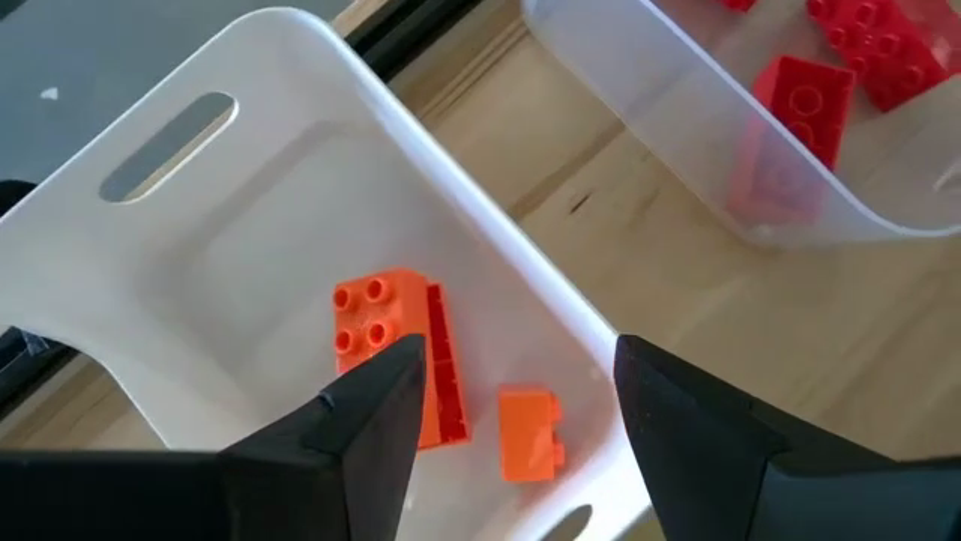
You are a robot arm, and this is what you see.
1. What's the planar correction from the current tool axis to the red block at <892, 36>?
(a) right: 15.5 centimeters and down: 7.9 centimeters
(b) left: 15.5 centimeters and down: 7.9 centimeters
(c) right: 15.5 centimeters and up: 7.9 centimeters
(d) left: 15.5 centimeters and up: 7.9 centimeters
c
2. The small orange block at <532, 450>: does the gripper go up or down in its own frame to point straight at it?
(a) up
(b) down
b
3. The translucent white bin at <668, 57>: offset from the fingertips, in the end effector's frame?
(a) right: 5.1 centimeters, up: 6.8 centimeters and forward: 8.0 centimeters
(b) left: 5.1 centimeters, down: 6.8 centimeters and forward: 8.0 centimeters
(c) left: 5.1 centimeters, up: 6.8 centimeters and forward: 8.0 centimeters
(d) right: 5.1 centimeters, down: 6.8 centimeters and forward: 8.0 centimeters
a
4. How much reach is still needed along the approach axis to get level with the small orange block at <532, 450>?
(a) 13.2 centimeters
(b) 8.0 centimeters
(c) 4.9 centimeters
c
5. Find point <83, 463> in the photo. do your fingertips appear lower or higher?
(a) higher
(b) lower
a
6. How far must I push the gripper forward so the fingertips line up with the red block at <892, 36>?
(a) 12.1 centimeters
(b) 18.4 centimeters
a
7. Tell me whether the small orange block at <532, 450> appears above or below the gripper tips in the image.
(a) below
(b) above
a
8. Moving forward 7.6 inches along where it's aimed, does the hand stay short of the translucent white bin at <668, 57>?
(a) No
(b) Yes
a
